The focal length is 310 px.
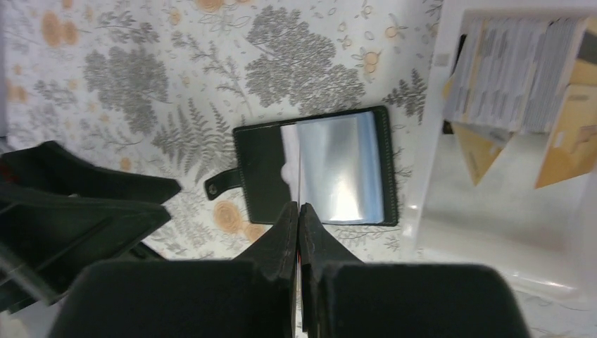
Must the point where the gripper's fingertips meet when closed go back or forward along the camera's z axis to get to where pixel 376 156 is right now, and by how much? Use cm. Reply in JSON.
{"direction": "forward", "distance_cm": 10.5}

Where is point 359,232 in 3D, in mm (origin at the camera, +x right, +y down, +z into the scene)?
(55, 56, 287)

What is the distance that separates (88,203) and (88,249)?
32mm

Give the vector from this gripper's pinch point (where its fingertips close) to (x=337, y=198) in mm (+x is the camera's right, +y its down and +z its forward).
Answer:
(33, 5, 125)

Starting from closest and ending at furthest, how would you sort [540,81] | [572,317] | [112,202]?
[540,81], [112,202], [572,317]

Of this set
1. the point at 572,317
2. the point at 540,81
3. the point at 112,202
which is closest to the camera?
the point at 540,81

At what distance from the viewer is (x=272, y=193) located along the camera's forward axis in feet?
1.01

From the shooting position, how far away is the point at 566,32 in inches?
5.53

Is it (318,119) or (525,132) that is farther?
(318,119)

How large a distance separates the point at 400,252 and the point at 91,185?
283 mm

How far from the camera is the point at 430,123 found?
169mm

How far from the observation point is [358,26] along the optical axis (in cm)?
24.8

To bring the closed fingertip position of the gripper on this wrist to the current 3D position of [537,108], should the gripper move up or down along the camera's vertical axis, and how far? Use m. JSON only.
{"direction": "up", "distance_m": 0.050}

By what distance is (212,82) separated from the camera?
319mm

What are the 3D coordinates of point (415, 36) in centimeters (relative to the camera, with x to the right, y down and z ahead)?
(8.8, -10.4, 23.2)

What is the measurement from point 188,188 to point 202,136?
0.229 feet

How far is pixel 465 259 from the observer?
0.25 meters

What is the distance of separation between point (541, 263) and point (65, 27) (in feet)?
1.93

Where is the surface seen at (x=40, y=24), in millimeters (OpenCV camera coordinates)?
(-365, -207, 422)

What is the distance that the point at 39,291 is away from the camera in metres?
0.18

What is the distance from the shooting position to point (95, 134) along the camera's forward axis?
42.2cm

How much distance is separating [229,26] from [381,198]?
21.9 centimetres

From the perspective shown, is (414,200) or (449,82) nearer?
(449,82)

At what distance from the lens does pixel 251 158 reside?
0.31 metres

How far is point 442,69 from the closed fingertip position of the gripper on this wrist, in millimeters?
106

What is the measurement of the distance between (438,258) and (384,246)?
4.6 cm

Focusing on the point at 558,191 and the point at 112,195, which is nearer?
the point at 558,191
